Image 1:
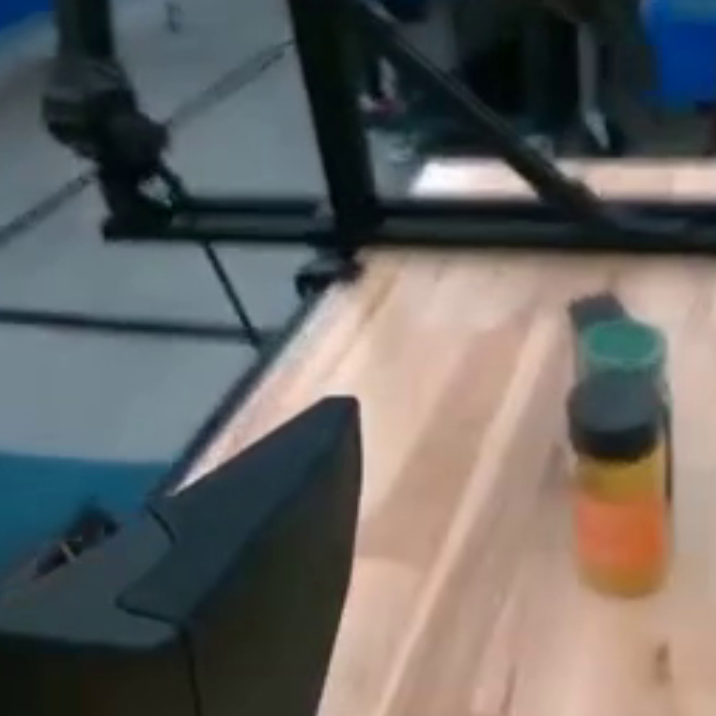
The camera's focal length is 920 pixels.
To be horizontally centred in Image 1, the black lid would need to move left.
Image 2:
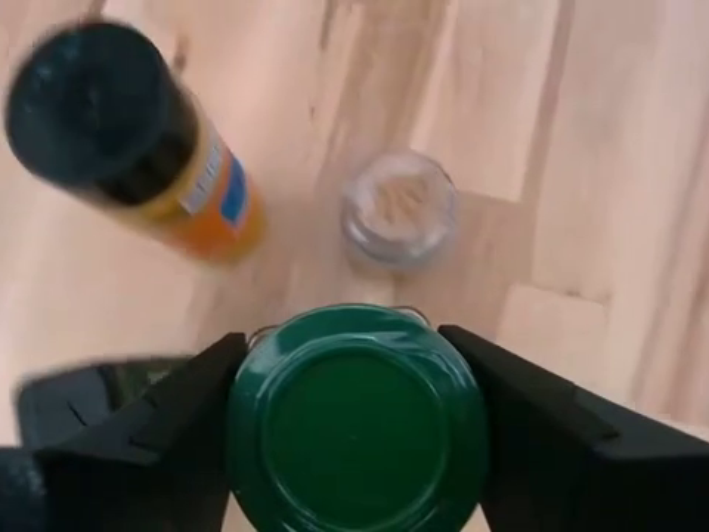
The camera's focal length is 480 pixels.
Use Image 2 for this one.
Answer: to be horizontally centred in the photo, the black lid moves right.
